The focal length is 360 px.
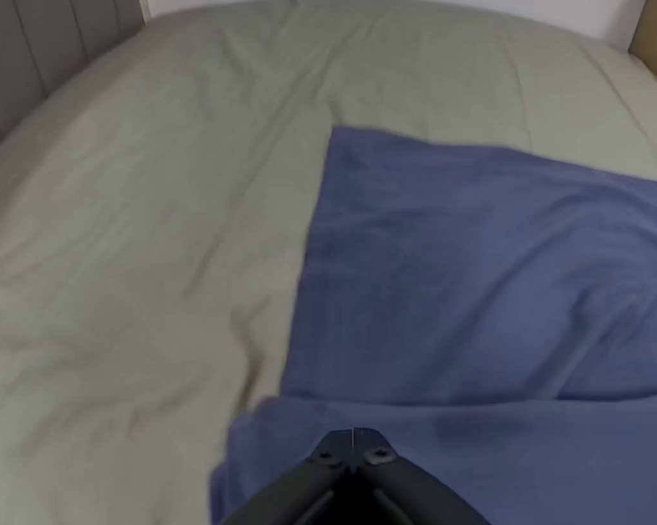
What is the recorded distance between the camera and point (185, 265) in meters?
0.252

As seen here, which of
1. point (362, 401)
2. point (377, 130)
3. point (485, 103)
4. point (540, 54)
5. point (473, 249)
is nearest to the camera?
point (362, 401)

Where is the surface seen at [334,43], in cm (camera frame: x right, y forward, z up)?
(0.6, 53.2, 36.0)

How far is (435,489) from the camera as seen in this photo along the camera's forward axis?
6.9cm

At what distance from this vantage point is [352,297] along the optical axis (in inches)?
9.04

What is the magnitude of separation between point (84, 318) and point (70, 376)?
0.045 metres

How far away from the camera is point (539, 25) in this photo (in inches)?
29.26

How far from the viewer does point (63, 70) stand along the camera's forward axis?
1.895 ft

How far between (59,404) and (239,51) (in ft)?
1.828

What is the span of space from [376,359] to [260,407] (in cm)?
7.1

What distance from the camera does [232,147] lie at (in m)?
0.343

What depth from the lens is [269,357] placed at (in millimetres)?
206

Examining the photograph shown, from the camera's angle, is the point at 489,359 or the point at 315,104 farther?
the point at 315,104

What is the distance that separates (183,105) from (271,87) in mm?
113

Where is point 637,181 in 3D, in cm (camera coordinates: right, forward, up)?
(35.5, 31.5, 10.0)

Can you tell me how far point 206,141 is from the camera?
0.354m

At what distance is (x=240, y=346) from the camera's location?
0.210m

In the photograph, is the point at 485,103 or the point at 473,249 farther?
the point at 485,103

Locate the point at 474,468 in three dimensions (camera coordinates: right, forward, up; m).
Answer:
(0.074, 0.157, -0.106)

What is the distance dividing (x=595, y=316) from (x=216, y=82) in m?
0.508

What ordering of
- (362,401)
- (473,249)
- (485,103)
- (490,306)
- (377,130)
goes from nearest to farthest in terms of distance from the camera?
(362,401) → (490,306) → (473,249) → (377,130) → (485,103)

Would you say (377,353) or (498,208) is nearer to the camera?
(377,353)

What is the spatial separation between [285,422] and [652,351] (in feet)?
0.868
